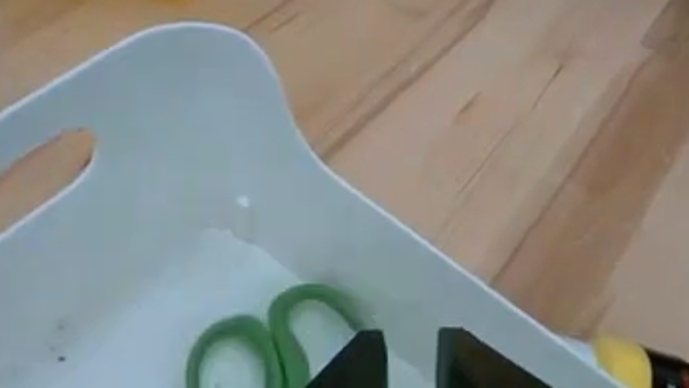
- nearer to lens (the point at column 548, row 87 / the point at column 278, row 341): point at column 278, row 341
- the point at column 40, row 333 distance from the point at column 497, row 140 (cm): 18.7
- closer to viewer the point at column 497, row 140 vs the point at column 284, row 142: point at column 284, row 142
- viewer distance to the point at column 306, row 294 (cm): 20.3
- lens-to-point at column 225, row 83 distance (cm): 17.2
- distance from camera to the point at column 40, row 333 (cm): 18.1
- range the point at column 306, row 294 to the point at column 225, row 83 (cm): 7.1
